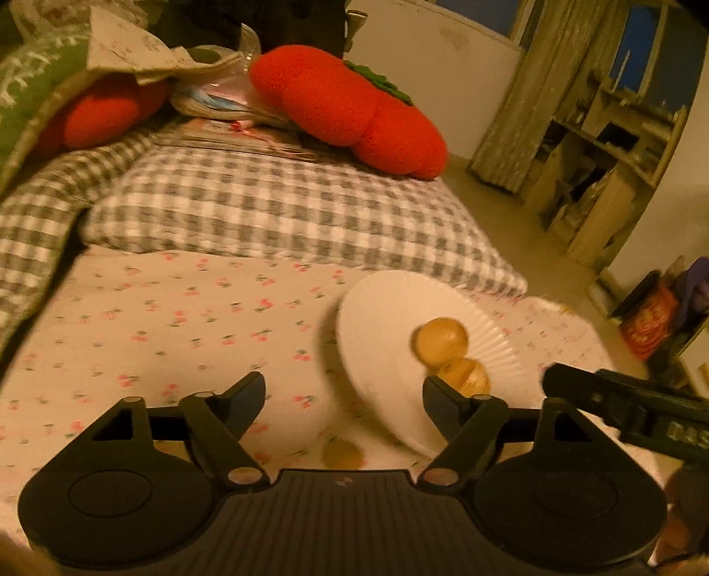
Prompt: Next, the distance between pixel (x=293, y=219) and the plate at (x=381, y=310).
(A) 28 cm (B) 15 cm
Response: (B) 15 cm

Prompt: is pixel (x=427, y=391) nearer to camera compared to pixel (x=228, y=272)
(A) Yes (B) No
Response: (A) Yes

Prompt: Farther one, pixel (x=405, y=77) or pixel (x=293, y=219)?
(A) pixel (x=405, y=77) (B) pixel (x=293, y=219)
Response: (A) pixel (x=405, y=77)

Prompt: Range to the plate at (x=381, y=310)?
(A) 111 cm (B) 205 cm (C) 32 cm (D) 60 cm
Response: (C) 32 cm

